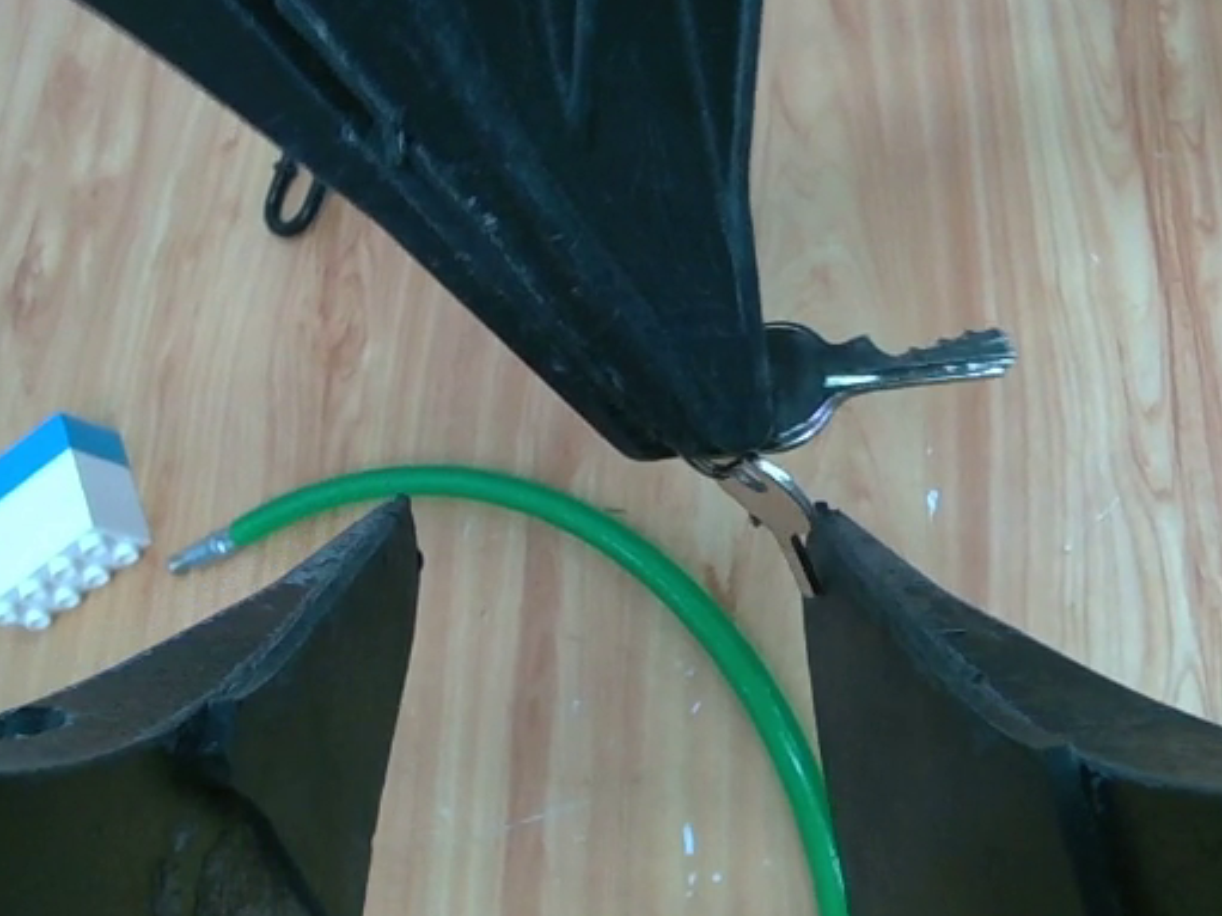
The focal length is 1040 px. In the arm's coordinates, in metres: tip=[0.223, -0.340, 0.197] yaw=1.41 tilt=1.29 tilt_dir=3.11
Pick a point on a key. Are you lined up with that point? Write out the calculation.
Key: at (823, 371)
Spot straight below the gripper: (854, 674)
Error right in the picture ≈ 0.038 m (measured in the arm's xy plane; from this camera angle, the point appears left of the landing spot)
Error up in the picture ≈ 0.006 m
Picture right, in the arm's axes = (cos(yaw), sin(yaw)) = (cos(1.41), sin(1.41)) = (0.160, 0.987)
Picture up, in the arm's axes = (-sin(yaw), cos(yaw)) = (-0.987, 0.160)
Move = error right × picture right + error up × picture up = 0.038 × (0.160, 0.987) + 0.006 × (-0.987, 0.160) = (0.000, 0.038) m
New position = tip + move = (0.223, -0.340) + (0.000, 0.038) = (0.223, -0.302) m
Distance to move = √(0.000² + 0.038²) = 0.038 m
Lined up (within 0.02 m)? 0.038 ≥ 0.02, so no
